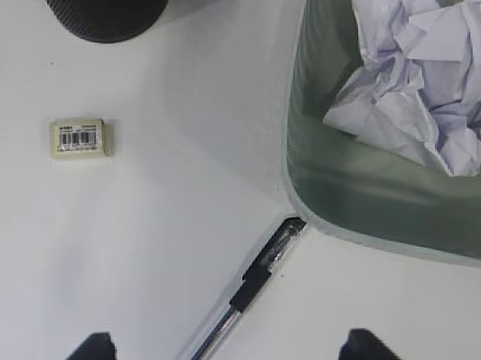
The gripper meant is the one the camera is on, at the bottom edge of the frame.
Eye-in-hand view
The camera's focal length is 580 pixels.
What's the distance from the claw tips to the basket @ column 404, row 220? (in centimetres) Roughly is fine. Return JSON.

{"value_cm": 25}

Teleop check — nudging the hand 39 cm forward, would it still be short of the pen @ column 257, row 277? Return JSON.

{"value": false}

Which side of the fingers is the pen @ column 257, row 277 on, and how far over? (in centimetres) Roughly is fine. Return JSON. Positive means right.

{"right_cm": 2}

